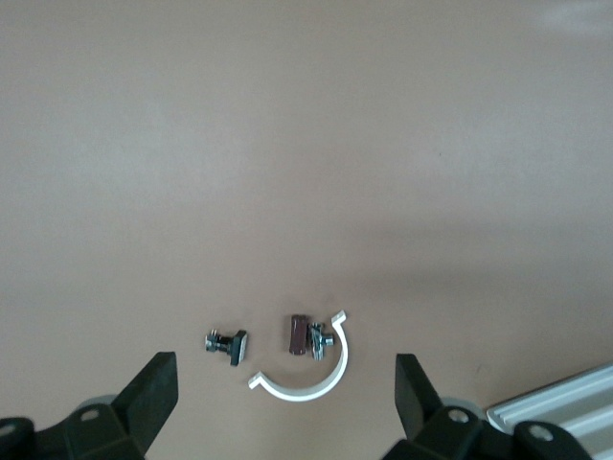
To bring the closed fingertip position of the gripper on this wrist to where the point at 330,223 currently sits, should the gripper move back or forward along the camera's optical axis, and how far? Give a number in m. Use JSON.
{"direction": "forward", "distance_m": 0.444}

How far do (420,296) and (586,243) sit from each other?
1.016ft

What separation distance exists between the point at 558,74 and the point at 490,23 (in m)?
0.142

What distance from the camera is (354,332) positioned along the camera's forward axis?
0.633 m

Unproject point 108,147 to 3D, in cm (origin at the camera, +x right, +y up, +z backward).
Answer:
(-31.0, 13.4, -57.0)

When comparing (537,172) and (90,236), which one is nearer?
(90,236)

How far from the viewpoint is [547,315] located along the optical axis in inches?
25.81

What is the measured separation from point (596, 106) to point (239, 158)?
0.597 metres

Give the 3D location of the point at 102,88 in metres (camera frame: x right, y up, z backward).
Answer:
(-0.314, 0.221, -0.559)

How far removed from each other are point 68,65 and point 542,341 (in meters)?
0.906

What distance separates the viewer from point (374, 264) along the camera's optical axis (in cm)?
62.2

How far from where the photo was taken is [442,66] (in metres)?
0.589

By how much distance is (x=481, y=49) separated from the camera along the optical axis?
59.1cm

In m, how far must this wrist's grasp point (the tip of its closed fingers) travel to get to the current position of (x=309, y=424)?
0.555

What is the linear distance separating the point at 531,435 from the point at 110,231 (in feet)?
2.030

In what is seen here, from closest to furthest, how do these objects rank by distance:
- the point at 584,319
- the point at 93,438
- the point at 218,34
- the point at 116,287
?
the point at 93,438, the point at 218,34, the point at 116,287, the point at 584,319

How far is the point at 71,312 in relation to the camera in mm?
597

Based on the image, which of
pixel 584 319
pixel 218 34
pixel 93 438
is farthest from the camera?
pixel 584 319

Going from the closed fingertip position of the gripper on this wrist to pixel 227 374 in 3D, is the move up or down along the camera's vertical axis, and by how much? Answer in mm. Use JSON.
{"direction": "down", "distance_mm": 175}

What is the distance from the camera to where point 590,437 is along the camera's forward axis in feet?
1.918

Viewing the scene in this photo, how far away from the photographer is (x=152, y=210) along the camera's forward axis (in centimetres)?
58.6

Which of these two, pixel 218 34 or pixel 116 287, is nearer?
pixel 218 34

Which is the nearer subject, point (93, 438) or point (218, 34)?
point (93, 438)

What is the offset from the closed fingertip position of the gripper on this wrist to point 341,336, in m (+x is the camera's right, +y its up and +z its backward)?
(0.063, -0.106, -0.445)

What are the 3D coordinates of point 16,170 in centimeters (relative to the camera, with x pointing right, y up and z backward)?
(-44.9, 9.8, -56.5)

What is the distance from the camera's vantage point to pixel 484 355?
65.6 centimetres

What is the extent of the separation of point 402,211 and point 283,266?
218 millimetres
